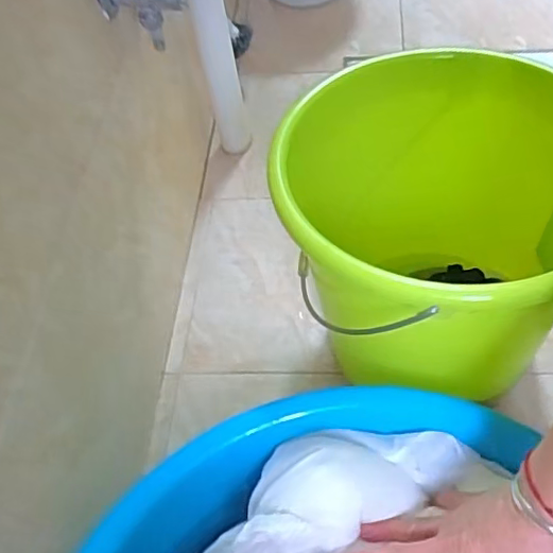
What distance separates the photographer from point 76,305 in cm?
57.5

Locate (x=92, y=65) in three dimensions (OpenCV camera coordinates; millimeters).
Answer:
(-171, -198, 608)

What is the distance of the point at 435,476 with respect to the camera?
1.736 feet

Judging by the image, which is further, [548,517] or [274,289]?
[274,289]

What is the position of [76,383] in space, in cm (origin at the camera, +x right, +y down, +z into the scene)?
(-17.4, 9.4, 57.4)

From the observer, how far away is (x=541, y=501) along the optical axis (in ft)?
1.34

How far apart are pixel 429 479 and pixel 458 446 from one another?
0.04m

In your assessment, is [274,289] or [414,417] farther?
[274,289]

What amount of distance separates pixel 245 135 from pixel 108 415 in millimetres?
535

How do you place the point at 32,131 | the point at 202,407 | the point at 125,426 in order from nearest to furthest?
the point at 32,131, the point at 125,426, the point at 202,407

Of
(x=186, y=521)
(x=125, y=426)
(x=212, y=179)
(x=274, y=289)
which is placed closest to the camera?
(x=186, y=521)

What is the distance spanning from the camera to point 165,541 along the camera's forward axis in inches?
21.67

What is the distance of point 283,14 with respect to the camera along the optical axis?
1.21m

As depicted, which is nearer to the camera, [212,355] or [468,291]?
[468,291]

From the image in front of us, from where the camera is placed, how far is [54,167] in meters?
0.53

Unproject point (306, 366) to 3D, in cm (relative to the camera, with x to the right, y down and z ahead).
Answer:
(3.7, 11.0, 76.9)

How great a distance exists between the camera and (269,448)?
0.56m

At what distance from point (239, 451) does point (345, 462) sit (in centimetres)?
9.8

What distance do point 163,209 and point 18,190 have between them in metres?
0.33

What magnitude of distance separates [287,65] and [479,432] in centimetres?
79.7

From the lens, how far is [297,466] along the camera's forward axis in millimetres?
521

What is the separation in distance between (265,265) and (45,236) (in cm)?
39.5

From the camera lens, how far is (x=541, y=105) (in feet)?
1.97
